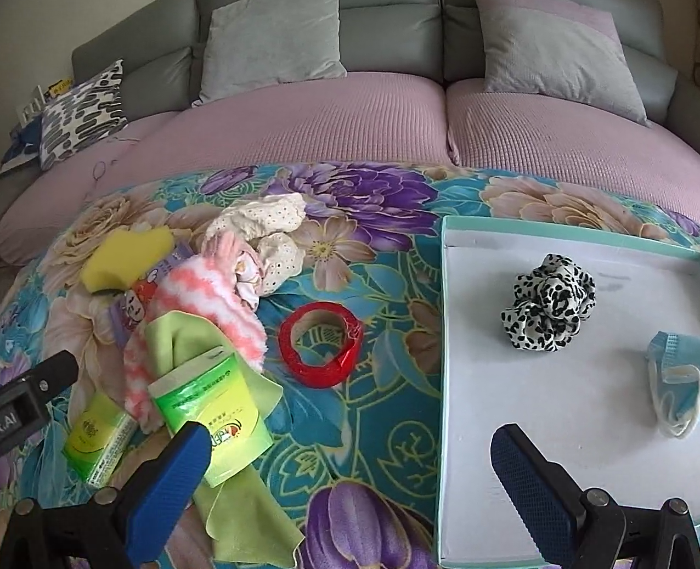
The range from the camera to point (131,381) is 189 millimeters.
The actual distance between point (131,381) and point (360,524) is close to 174 millimeters.
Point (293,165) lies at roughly 400 millimeters from the camera.
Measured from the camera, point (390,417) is 181 millimeters away.
